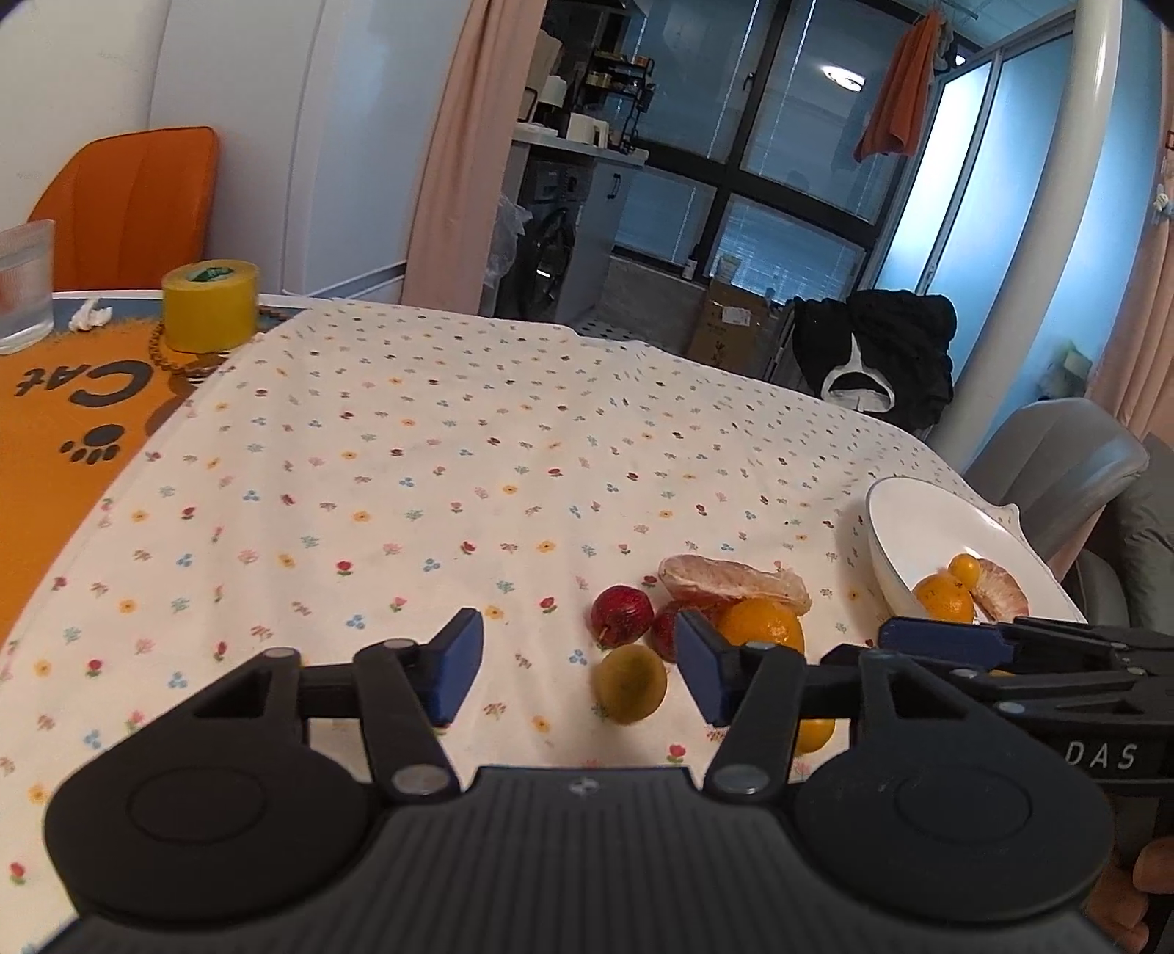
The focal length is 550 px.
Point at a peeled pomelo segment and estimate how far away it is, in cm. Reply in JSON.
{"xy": [690, 577], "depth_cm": 22.4}
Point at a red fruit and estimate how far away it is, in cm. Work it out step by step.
Position in the image: (621, 610)
Edge pixels: (591, 626), (650, 603)
Size in pixels = sqrt((650 - 591)^2 + (626 - 603)^2) = 63 px
Real size: about 2.5 cm
Distance from the camera = focal length * real size / size in pixels = 550 * 2.5 / 63 = 21.8 cm
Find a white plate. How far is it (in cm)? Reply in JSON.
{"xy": [919, 525], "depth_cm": 33.6}
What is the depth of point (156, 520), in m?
0.189
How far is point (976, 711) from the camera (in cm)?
6.1
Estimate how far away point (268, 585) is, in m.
0.178
